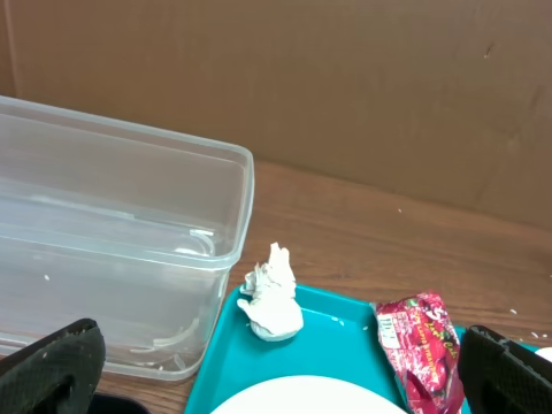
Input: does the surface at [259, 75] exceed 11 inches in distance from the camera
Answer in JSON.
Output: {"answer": true}
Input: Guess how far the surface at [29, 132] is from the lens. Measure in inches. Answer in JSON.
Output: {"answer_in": 14.1}
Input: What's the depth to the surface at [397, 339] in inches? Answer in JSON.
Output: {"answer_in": 12.3}
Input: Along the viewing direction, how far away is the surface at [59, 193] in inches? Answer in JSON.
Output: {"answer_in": 15.5}
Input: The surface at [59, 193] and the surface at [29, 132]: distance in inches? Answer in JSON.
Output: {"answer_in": 2.6}
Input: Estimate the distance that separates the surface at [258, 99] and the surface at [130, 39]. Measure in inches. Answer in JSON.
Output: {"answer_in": 8.2}
